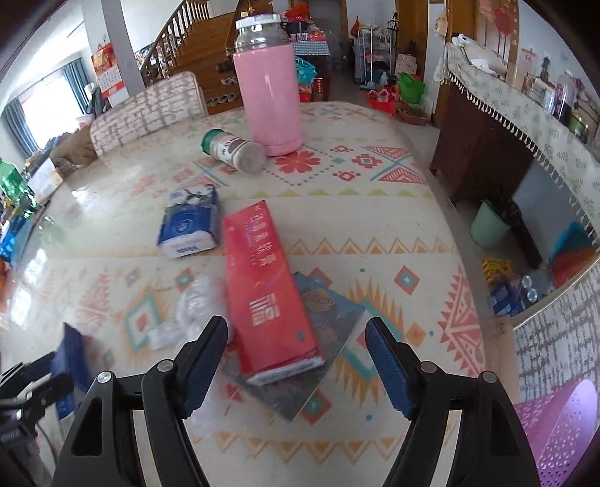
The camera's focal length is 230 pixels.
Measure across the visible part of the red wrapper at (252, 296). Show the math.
True size ≈ 4.0 cm
Edges: (229, 305), (294, 282)
Size in pixels = √((294 − 229)² + (305 − 282)²) = 69 px
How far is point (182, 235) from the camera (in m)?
0.183
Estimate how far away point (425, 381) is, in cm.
6.2
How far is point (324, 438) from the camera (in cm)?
11.0
